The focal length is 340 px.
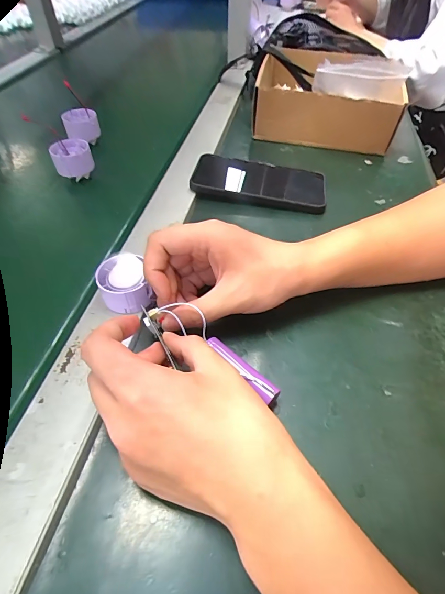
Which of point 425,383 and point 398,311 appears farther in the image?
point 398,311

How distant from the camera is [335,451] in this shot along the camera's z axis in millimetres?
225

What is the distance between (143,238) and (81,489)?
0.765ft

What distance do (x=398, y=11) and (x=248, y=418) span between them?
108.3 cm

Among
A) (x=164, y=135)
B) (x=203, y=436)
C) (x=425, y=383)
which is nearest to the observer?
(x=203, y=436)

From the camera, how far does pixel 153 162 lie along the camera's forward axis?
1578 millimetres

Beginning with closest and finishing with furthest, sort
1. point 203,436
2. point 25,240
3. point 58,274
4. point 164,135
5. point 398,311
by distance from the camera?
point 203,436, point 398,311, point 25,240, point 58,274, point 164,135

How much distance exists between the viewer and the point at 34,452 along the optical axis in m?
0.21

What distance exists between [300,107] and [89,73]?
0.84 m

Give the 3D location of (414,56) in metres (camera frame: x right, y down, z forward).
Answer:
(0.367, -0.458, 0.644)

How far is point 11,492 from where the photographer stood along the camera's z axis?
20.0 centimetres

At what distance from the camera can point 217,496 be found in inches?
6.51

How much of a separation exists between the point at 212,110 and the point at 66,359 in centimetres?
46.7

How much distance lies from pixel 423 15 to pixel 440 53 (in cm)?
28.9

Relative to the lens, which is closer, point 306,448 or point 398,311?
point 306,448

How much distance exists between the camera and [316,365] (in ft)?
0.88

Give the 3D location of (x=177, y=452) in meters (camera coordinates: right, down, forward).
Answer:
(-0.022, 0.076, 0.165)

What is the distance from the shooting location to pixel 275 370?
265 mm

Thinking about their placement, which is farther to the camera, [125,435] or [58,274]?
[58,274]

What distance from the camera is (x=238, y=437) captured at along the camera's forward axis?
16.8 cm

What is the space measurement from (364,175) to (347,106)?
95 mm

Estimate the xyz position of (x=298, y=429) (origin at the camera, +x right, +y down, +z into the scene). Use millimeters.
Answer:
(53, 92, 235)

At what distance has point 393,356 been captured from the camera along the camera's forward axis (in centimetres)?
27.4
